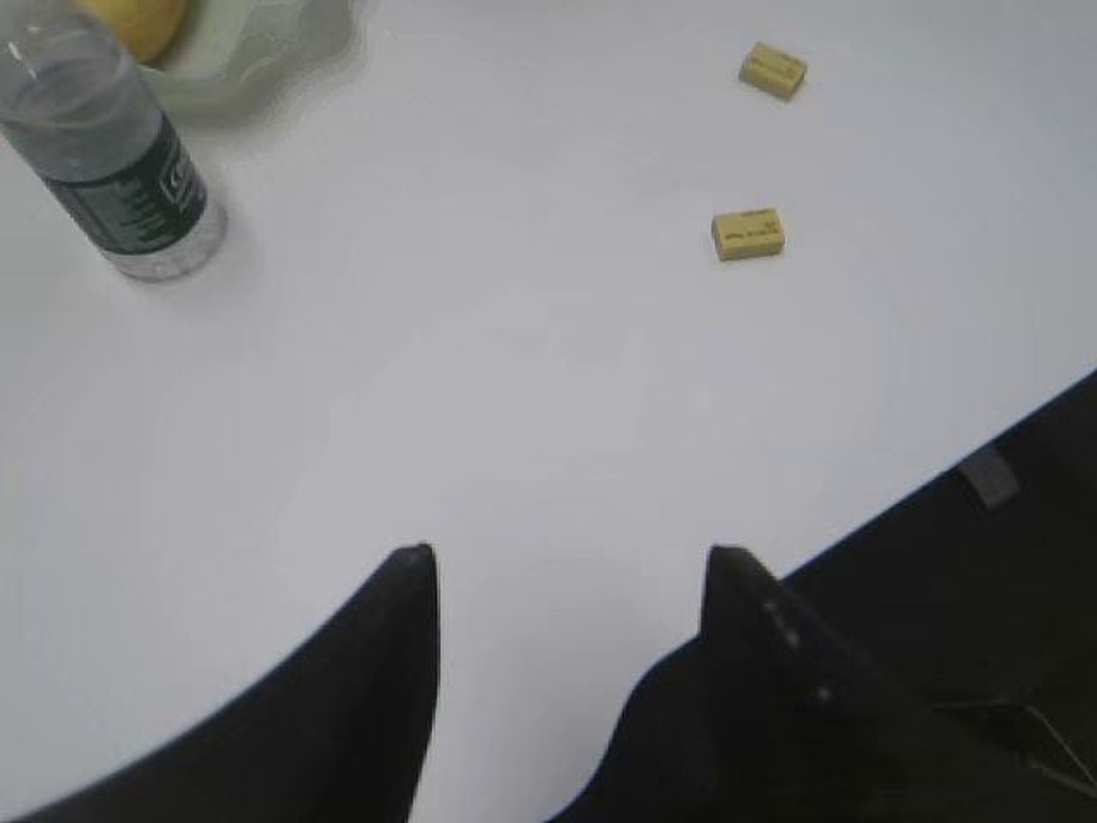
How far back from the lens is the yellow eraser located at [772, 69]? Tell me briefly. Roughly 46.9 cm from the viewpoint.
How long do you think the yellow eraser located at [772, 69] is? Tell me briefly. Somewhere around 3.4 cm.
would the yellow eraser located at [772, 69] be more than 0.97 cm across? Yes
